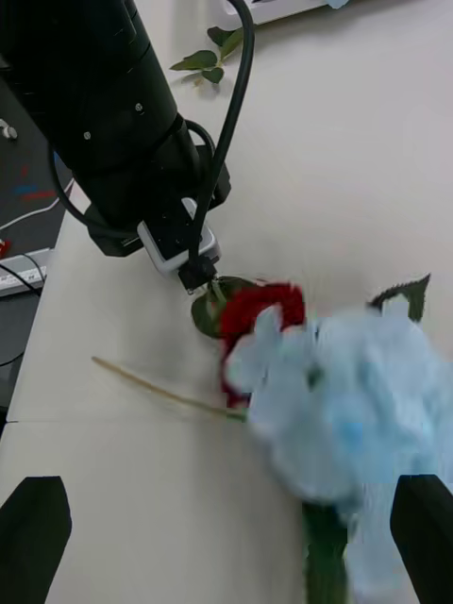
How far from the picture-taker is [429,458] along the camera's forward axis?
203 millimetres

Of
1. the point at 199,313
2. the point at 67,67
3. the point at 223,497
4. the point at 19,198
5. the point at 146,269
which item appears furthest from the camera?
the point at 19,198

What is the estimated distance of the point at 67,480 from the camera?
0.289 meters

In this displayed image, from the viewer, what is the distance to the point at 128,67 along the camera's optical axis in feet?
0.656

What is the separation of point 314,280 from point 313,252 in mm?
29

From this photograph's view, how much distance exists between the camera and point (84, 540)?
266 mm

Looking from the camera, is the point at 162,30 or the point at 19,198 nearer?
the point at 162,30

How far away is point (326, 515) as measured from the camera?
0.221 metres

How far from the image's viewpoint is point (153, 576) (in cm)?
24.6

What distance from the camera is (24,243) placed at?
1552 millimetres

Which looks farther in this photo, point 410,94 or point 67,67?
point 410,94

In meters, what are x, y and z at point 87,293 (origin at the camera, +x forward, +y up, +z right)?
(0.372, 0.010, -0.135)

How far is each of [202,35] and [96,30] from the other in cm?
45.0

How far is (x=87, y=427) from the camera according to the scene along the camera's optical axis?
1.004 ft

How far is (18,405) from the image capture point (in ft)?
1.090

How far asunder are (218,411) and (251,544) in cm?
8.9

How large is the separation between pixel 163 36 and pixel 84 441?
23.43 inches

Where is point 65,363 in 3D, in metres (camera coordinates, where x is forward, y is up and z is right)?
(0.340, -0.056, -0.144)

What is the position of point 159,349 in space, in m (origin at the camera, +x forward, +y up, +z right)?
(0.322, -0.040, -0.054)

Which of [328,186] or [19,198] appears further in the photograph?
[19,198]

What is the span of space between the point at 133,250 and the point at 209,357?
0.346 ft

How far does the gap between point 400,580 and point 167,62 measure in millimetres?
632

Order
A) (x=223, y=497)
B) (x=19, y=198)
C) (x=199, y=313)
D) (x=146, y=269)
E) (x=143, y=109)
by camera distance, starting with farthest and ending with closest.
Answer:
1. (x=19, y=198)
2. (x=146, y=269)
3. (x=199, y=313)
4. (x=223, y=497)
5. (x=143, y=109)
